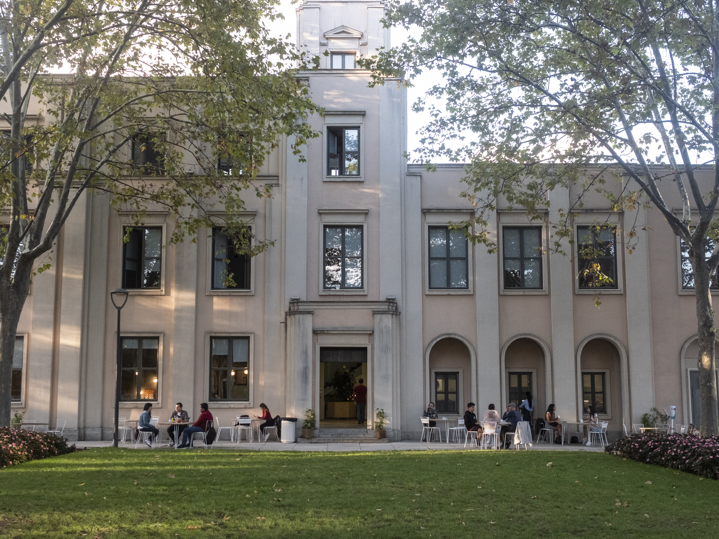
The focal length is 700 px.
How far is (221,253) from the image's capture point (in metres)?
24.5

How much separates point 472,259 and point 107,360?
1305 centimetres

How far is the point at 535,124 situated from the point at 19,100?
42.0 ft

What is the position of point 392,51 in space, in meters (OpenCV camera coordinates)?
(0.83, -5.54, 17.77)

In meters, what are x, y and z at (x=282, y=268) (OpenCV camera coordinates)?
(-2.67, -0.05, 24.22)

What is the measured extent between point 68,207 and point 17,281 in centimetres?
245

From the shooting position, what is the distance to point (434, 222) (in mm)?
24776

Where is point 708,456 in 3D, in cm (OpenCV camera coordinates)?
(720, 386, 1458)

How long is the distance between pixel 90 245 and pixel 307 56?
1059cm

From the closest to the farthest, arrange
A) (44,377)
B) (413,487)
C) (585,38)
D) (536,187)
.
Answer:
1. (413,487)
2. (585,38)
3. (536,187)
4. (44,377)

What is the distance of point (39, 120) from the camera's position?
79.8 ft

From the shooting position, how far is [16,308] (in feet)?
55.8

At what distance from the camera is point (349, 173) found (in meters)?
24.8

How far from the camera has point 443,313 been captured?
80.0 ft

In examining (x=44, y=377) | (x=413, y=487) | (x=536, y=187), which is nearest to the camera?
(x=413, y=487)

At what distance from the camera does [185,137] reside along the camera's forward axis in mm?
18276

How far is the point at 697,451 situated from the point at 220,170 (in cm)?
1419

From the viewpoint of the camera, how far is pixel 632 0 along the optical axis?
15.0 m

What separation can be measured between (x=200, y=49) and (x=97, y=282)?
10.4 m

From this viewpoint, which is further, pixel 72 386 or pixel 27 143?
pixel 72 386

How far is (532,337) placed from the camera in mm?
24322

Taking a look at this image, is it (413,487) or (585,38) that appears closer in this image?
(413,487)

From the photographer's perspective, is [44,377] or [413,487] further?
[44,377]
